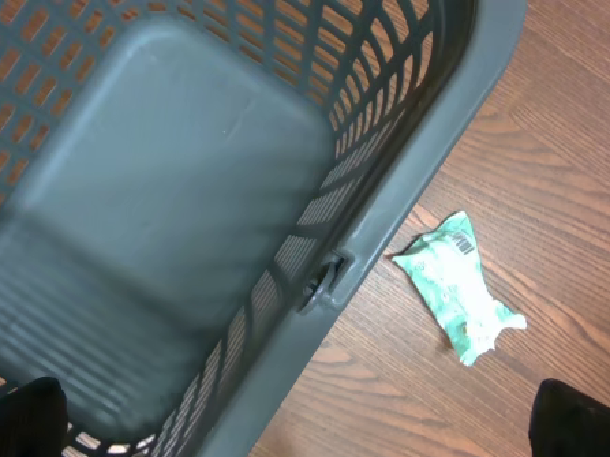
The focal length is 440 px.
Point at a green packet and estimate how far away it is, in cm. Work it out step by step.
Position in the image: (441, 261)
Opposite edges: (427, 233), (496, 336)
Span in the image = sqrt((496 - 427)^2 + (336 - 233)^2) = 124 px
True span: about 12.3 cm
Depth = focal length * true span / span in the image = 440 * 12.3 / 124 = 43.6 cm
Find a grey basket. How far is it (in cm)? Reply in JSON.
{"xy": [223, 134], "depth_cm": 41.8}
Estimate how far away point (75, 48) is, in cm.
37.5
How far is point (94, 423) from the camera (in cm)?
41.1
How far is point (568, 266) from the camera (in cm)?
43.9
